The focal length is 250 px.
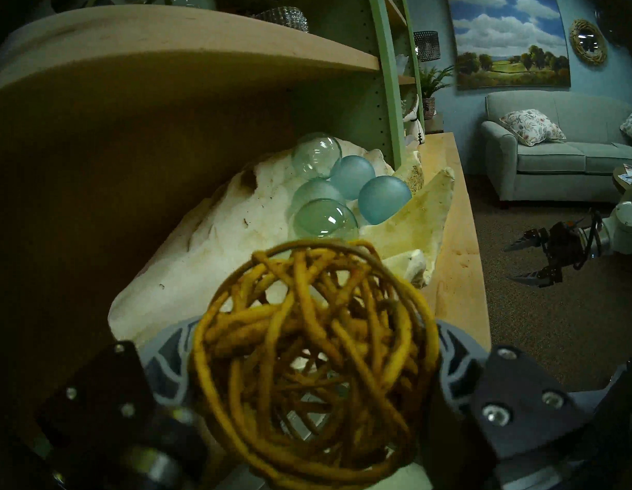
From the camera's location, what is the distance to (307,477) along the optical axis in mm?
59

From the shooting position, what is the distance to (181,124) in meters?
0.400

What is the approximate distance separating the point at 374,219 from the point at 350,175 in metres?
0.127

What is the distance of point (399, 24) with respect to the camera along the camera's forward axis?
0.994 metres

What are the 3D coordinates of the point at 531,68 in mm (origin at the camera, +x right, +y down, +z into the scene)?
(2090, -1696, 1862)

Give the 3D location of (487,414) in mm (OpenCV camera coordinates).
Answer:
(39, 39, 49)

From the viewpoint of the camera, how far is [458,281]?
373 mm

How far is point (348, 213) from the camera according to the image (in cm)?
36.3

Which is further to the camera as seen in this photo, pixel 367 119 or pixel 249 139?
pixel 367 119

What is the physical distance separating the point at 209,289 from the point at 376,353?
9.70 inches

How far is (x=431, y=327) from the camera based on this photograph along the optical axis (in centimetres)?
8.2

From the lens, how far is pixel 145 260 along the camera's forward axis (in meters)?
0.363

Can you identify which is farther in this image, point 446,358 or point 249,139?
point 249,139

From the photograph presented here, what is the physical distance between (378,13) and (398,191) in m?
0.426

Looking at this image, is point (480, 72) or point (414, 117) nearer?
point (414, 117)

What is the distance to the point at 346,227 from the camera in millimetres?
360

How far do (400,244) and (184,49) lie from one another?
317 millimetres

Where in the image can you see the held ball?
(313, 370)
